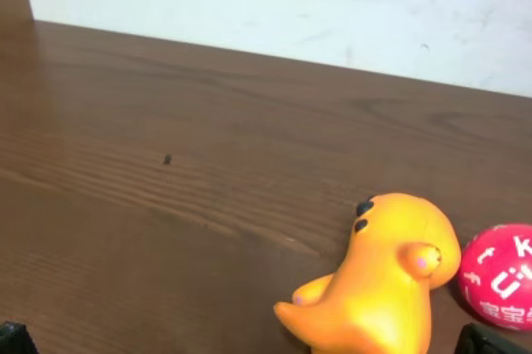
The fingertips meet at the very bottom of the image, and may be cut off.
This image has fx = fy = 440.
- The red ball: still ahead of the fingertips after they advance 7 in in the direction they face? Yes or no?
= No.
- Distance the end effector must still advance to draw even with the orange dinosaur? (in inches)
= 3.6
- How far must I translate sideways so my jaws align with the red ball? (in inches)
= 6.2 right
